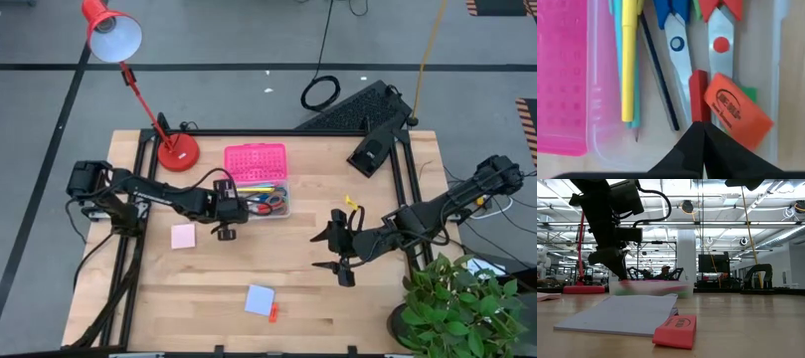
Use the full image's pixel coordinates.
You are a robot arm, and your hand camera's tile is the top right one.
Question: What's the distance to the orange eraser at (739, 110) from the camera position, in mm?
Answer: 111 millimeters

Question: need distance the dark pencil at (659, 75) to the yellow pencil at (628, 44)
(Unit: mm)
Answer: 34 millimeters

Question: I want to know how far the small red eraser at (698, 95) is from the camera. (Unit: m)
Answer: 0.130 meters

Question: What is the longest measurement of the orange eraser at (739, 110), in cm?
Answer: 4.5 centimeters

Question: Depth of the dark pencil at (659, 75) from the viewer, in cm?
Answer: 15.5 centimeters

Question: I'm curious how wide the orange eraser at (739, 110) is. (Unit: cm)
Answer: 2.1 centimeters

